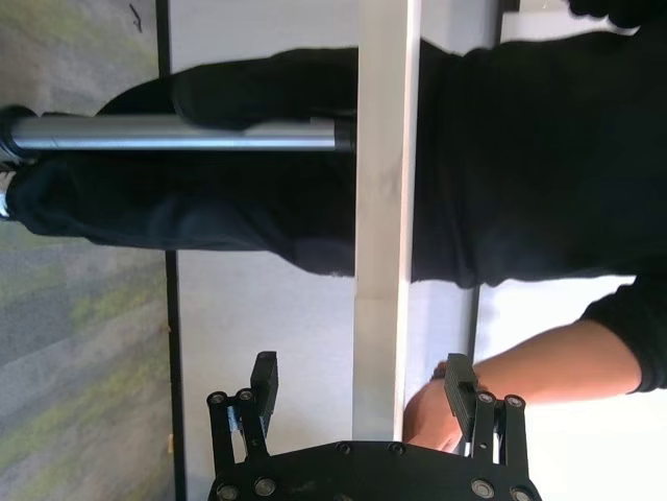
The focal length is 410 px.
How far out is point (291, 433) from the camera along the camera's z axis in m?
1.36

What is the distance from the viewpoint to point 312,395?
1.32 metres

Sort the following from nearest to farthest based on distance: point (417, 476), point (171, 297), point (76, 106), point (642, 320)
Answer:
1. point (417, 476)
2. point (642, 320)
3. point (76, 106)
4. point (171, 297)

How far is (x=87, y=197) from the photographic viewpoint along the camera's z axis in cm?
56.1

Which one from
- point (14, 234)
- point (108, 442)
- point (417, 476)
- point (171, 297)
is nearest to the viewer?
point (417, 476)

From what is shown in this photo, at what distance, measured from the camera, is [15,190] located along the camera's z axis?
0.56 meters

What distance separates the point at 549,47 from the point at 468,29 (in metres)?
0.71

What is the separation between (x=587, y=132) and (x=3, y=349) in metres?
1.05

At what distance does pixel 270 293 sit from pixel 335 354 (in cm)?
27.7

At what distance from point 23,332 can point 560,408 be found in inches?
54.06

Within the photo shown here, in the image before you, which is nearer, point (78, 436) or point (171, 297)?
point (78, 436)

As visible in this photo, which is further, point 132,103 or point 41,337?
point 41,337

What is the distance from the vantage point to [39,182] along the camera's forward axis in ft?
1.84

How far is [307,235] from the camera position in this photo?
0.52m

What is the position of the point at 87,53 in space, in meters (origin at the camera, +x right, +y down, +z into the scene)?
(-0.586, -0.473, 0.968)

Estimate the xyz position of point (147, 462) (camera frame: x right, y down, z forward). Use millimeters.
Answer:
(-590, 665, 1292)

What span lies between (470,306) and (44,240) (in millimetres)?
1089

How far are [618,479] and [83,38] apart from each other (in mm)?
1829

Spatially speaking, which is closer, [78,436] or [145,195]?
[145,195]

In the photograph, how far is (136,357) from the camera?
1.21 meters

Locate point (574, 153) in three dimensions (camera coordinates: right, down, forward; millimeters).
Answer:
(262, -107, 442)

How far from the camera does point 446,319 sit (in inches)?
47.87

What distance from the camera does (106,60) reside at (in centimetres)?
103.3
